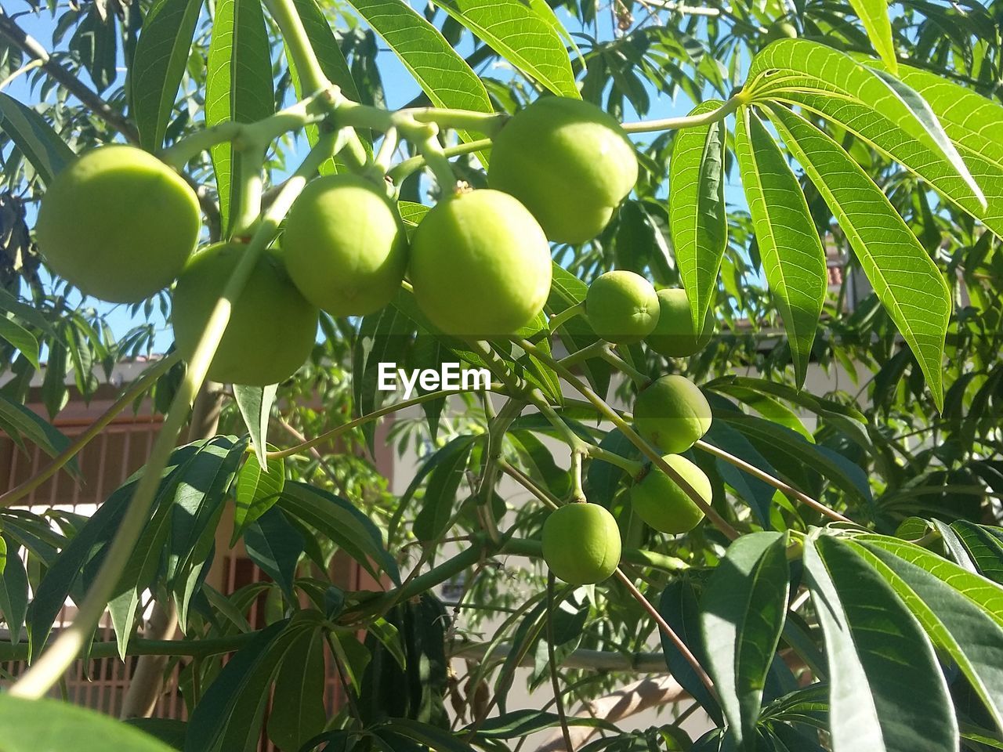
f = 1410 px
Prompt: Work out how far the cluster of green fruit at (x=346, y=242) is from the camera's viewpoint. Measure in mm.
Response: It's roughly 412 mm from the lens.

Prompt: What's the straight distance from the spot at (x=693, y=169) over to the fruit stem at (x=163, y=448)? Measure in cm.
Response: 31.6 cm

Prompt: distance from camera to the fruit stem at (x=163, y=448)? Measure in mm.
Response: It's 367 mm away.

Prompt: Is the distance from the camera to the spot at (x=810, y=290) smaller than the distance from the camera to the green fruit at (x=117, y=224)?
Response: no

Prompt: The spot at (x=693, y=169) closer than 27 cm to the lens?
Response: no

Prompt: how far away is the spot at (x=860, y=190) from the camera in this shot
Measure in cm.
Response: Around 60.2 cm.

